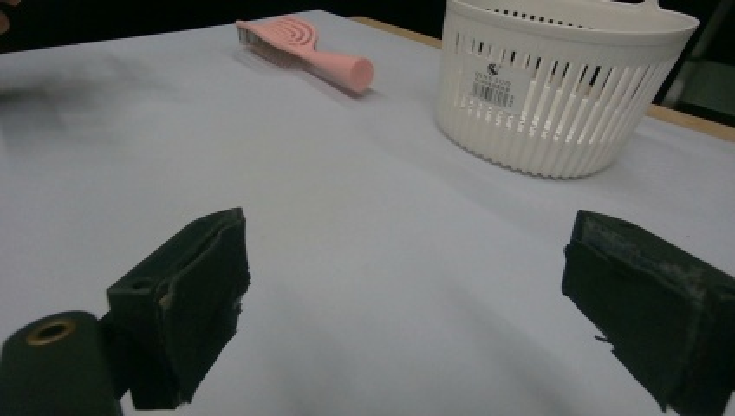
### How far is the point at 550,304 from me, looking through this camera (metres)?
In this image, the depth of the point at 550,304 is roughly 0.184 m.

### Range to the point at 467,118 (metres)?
The camera is separated from the point at 467,118 by 0.280 m.

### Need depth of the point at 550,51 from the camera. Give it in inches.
The camera is separated from the point at 550,51 by 8.5 in.

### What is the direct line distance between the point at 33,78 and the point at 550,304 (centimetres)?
Going straight from the point at 33,78 to the point at 550,304 covers 51.7 cm.

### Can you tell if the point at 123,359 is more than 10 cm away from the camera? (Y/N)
N

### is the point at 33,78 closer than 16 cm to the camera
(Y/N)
N

